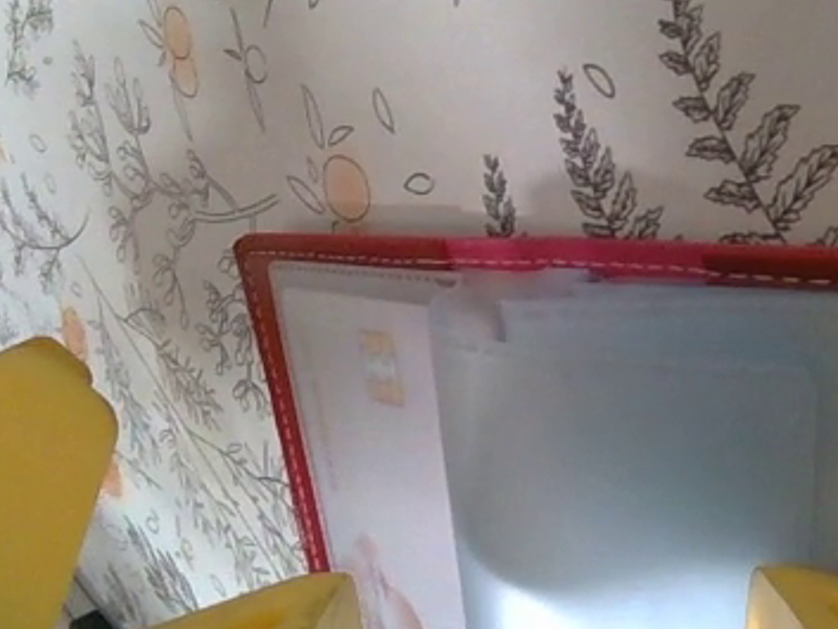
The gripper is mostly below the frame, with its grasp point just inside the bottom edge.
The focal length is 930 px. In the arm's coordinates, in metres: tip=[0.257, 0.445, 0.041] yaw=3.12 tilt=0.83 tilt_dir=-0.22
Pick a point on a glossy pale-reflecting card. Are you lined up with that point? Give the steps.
Glossy pale-reflecting card: pixel (632, 521)
Spot straight below the gripper: (664, 541)
Offset right in the picture ≈ -0.004 m
Offset up in the picture ≈ 0.001 m
Picture right, in the arm's axes = (cos(yaw), sin(yaw)) = (cos(3.12), sin(3.12)) = (-1.000, 0.022)
Picture up, in the arm's axes = (-sin(yaw), cos(yaw)) = (-0.022, -1.000)
Move = offset right × picture right + offset up × picture up = -0.004 × (-1.000, 0.022) + 0.001 × (-0.022, -1.000) = (0.004, -0.001) m
Target = tip + move = (0.257, 0.445) + (0.004, -0.001) = (0.261, 0.444) m
Distance to move = √(0.004² + (-0.001)²) = 0.004 m
Lined up (within 0.02 m)? 0.004 < 0.02, so yes
